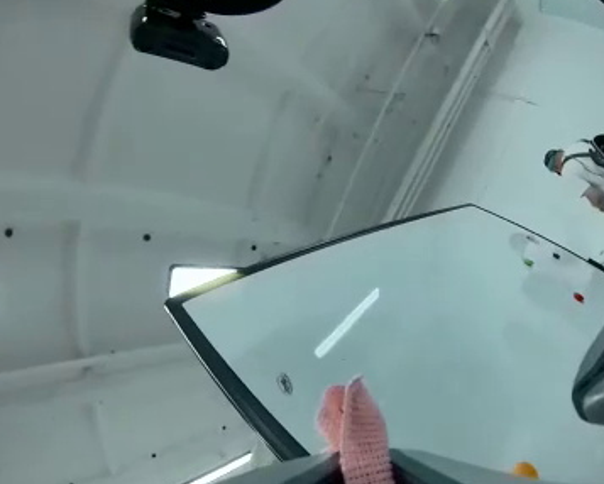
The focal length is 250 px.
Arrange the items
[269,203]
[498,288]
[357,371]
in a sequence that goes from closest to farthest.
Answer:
[357,371] → [498,288] → [269,203]

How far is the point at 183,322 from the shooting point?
32.3 cm

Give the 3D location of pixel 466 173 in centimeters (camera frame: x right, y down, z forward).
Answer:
(172.4, -84.9, 252.1)

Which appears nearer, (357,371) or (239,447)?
(357,371)

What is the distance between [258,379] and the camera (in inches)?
9.69

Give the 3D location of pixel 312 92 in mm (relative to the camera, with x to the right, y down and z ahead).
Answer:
(57, -1539, 2637)

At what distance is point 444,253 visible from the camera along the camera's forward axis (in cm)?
54.0

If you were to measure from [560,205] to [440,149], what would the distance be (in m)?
1.329

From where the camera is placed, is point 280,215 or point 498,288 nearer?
point 498,288

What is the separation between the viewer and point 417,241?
583 mm

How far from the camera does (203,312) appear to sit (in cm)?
34.4

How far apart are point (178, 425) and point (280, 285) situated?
126.36 inches

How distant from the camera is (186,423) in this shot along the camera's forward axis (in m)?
2.515

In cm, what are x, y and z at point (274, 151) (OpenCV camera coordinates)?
(-27.7, -90.0, 266.0)

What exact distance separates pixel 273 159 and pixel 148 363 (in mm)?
2264

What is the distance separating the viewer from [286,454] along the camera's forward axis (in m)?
0.172

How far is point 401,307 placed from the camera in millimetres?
361

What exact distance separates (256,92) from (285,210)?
1.217 meters

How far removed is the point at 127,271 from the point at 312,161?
2115 mm

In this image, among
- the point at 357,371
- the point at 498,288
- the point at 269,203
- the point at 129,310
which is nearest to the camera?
the point at 357,371

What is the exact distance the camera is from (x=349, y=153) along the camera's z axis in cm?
325.3

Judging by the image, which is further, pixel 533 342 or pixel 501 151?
pixel 501 151

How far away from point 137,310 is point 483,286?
2592 mm
